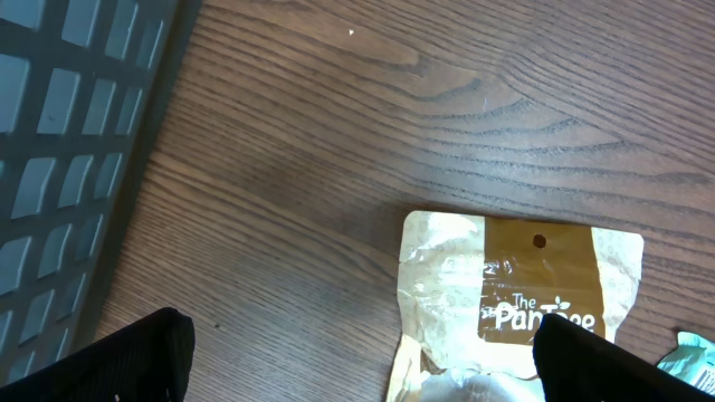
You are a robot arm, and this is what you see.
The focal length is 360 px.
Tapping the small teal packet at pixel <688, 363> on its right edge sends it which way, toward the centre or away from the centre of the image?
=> toward the centre
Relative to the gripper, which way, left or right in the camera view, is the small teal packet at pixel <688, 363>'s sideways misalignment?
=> right
